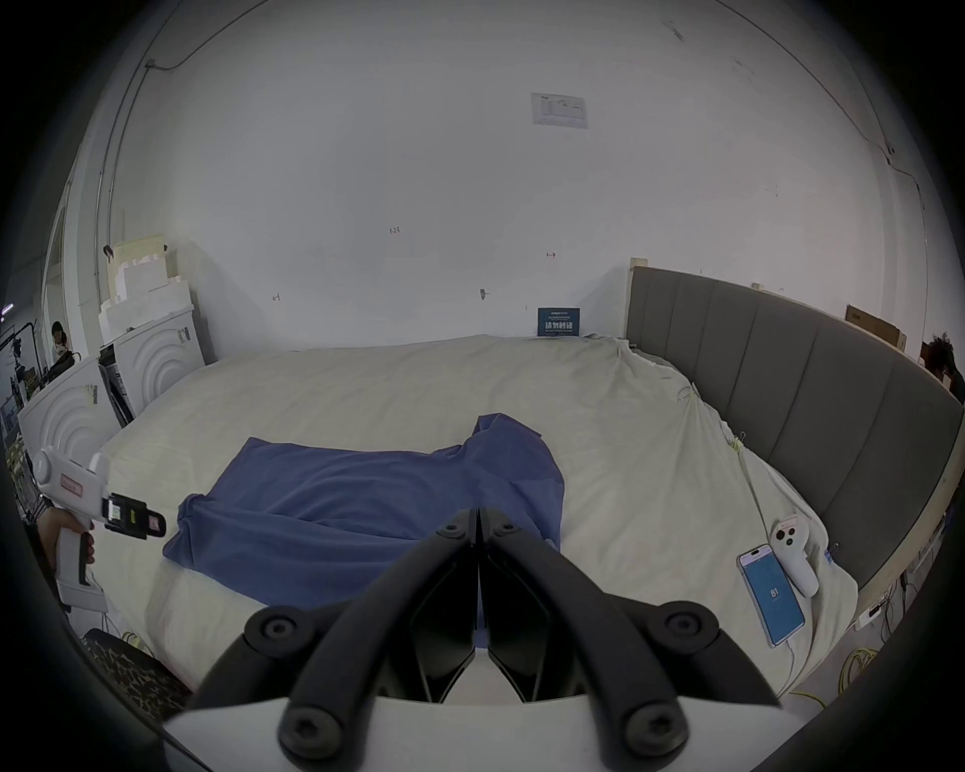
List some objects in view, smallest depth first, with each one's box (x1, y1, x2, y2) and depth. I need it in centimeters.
- blue cloth: [163, 414, 564, 608]; 32.7 cm
- dark sign box: [537, 308, 580, 336]; 114.7 cm

